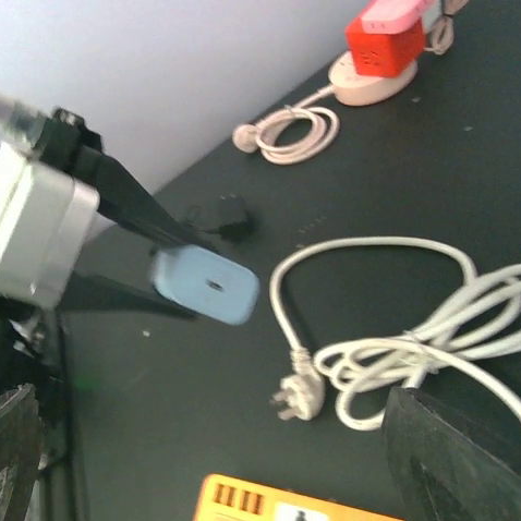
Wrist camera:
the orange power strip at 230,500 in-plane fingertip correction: 0.6in right / 8.5in down
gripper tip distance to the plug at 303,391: 9.9in
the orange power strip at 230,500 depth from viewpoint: 12.0in
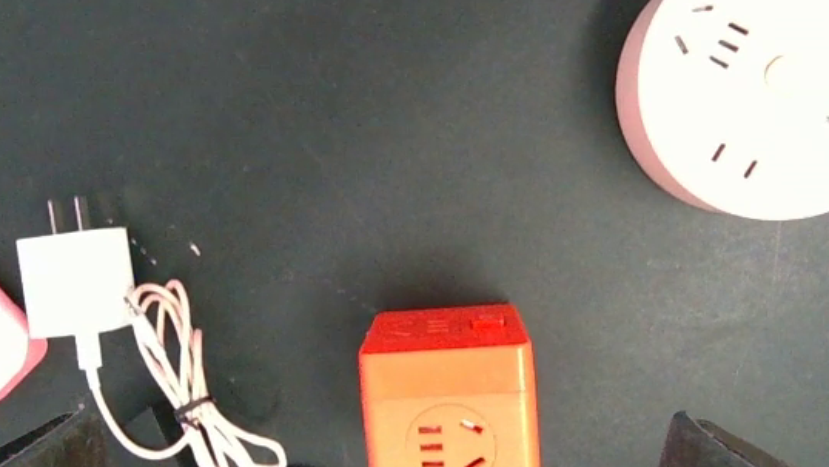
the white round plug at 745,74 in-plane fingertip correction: 4.9in right / 1.3in up
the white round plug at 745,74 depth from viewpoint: 8.2in
